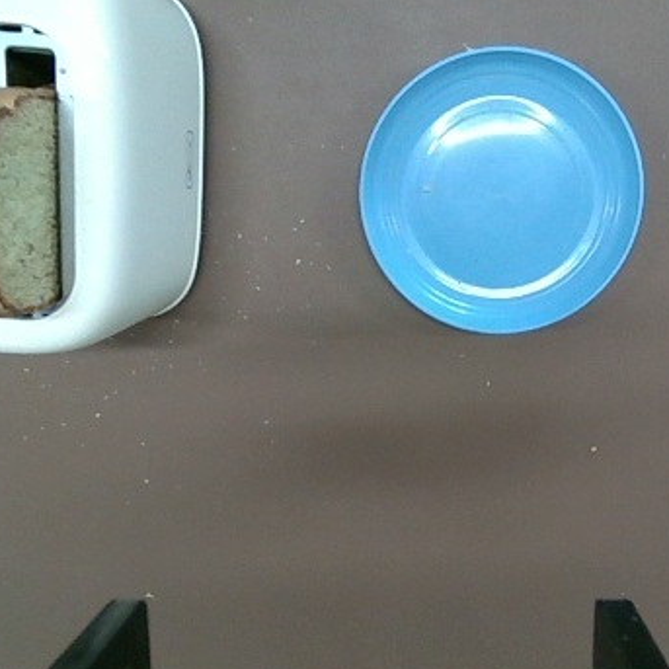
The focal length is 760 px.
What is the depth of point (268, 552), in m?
0.61
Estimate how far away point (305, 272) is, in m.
0.56
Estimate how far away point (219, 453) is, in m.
0.59
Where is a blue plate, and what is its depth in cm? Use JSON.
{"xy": [504, 180], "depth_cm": 54.2}
